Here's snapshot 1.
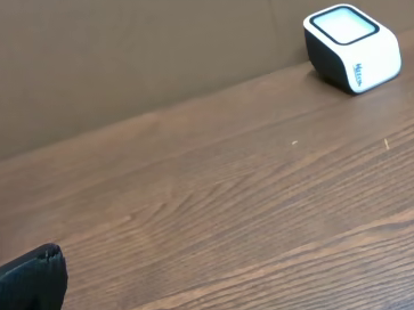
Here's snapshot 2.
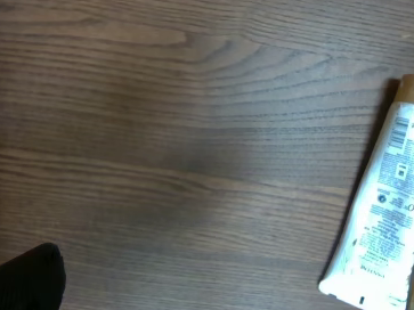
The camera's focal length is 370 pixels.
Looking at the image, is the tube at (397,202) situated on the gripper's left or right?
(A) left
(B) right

B

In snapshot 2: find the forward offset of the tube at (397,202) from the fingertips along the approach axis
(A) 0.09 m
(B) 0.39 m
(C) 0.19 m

C

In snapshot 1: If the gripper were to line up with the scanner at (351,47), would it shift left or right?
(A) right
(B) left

A

